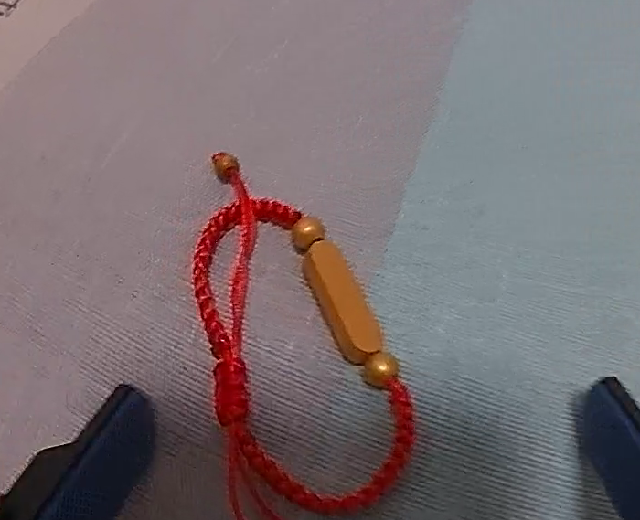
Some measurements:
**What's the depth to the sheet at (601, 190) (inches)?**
Roughly 5.7 in.

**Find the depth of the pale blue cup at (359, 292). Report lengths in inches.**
I don't see a pale blue cup.

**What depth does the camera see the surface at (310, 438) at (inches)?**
Approximately 4.6 in.

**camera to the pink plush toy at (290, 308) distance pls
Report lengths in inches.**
I don't see any pink plush toy in this image.

